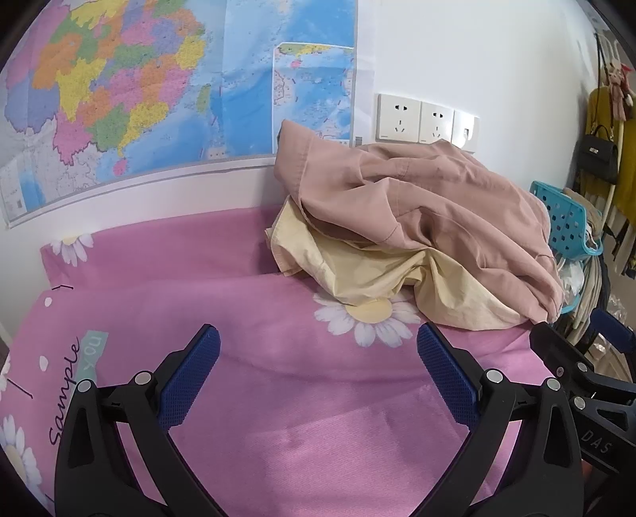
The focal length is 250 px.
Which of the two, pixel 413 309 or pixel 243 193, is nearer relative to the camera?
pixel 413 309

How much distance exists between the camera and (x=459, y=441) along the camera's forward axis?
0.528 feet

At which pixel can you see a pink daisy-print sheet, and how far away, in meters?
[278, 398], 0.214 meters

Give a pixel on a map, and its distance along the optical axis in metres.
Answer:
(159,88), 0.253 metres

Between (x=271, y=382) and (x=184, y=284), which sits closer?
(x=271, y=382)

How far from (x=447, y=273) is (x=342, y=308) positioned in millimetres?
144

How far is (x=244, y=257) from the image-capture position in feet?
1.344

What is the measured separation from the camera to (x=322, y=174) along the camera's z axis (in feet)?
0.913

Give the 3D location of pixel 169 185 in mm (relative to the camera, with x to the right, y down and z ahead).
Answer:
(-253, -127, 352)

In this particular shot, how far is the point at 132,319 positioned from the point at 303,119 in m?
0.406

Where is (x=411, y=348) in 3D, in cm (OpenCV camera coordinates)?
(11.2, 10.7, 26.5)

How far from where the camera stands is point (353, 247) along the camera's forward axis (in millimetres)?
313

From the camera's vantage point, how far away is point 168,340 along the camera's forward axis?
261mm

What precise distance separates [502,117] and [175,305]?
0.781 m

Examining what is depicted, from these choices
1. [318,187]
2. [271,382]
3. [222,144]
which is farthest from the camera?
[222,144]

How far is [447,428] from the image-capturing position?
0.578 ft

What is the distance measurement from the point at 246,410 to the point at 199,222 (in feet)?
1.014

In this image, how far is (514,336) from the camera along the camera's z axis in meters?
0.260

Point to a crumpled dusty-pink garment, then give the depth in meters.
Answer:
[429,207], 0.265 meters

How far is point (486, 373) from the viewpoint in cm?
6.3

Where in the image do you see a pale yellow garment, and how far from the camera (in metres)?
[358, 275], 0.308 metres
